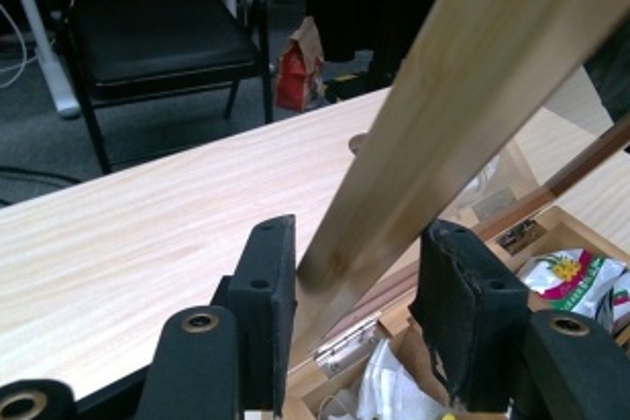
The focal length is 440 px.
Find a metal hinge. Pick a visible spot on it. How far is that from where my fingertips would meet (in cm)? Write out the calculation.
Where the fingertips would meet: at (359, 261), depth ≈ 11.4 cm
Metal hinge: at (341, 353), depth ≈ 20.6 cm
Forward = object depth - fingertip depth = 20.6 - 11.4 = 9.2 cm
Right of the fingertips ≈ -0.1 cm
Down from the fingertips ≈ 4.9 cm
Distance = √(forward² + right² + down²) = √(9.2² + (-0.1)² + 4.9²) = 10.4 cm
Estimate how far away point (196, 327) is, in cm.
7.0
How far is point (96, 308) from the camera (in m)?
0.292
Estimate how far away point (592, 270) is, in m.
0.269
